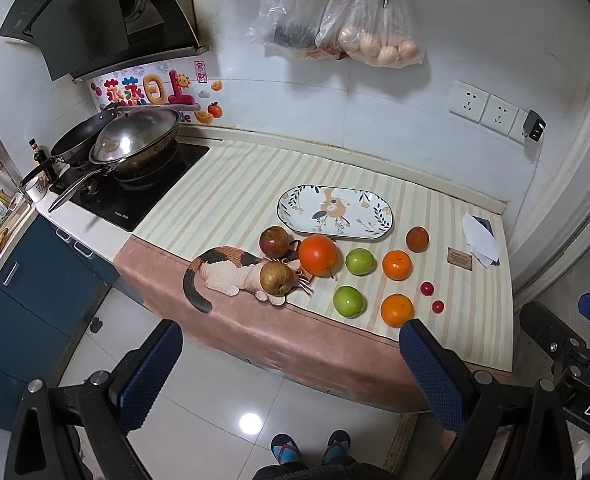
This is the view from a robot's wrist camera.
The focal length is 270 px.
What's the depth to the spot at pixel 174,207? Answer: 66.9 centimetres
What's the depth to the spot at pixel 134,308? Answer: 128.3 centimetres
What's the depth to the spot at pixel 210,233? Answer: 61.2 centimetres
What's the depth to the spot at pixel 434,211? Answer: 65.1 centimetres
